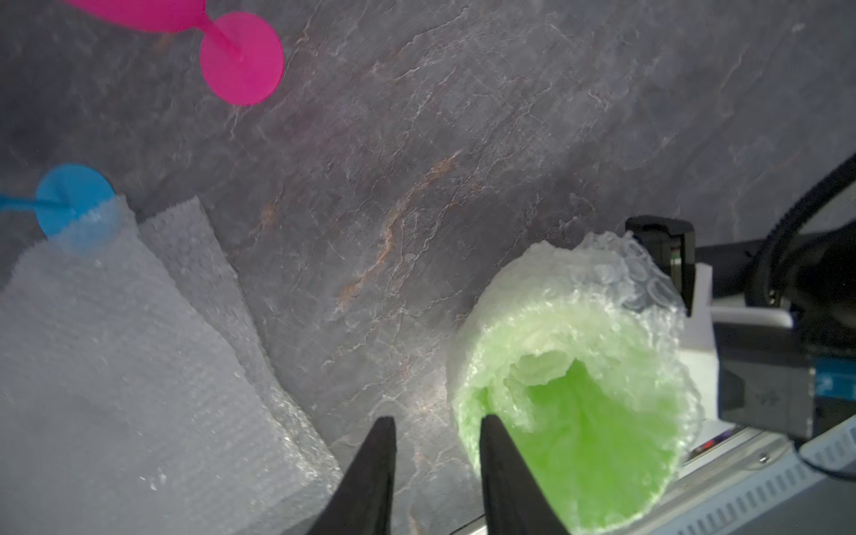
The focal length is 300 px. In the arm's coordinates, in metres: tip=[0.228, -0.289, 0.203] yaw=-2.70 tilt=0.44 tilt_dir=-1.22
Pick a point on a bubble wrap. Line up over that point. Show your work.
Bubble wrap: pixel (551, 310)
Going straight down, the gripper lands at: (422, 314)
Error right in the image ≈ 0.047 m
Error up in the image ≈ 0.033 m
Image right, in the arm's axes = (cos(yaw), sin(yaw)) = (cos(-2.70), sin(-2.70)) = (-0.904, -0.427)
Image up, in the arm's axes = (-sin(yaw), cos(yaw)) = (0.427, -0.904)
Move = error right × image right + error up × image up = 0.047 × (-0.904, -0.427) + 0.033 × (0.427, -0.904) = (-0.028, -0.050) m
Target = tip + move = (0.228, -0.289) + (-0.028, -0.050) = (0.200, -0.339) m
Distance to move = √((-0.028)² + (-0.050)²) = 0.057 m
Lined up already (within 0.02 m)? 0.057 ≥ 0.02, so no
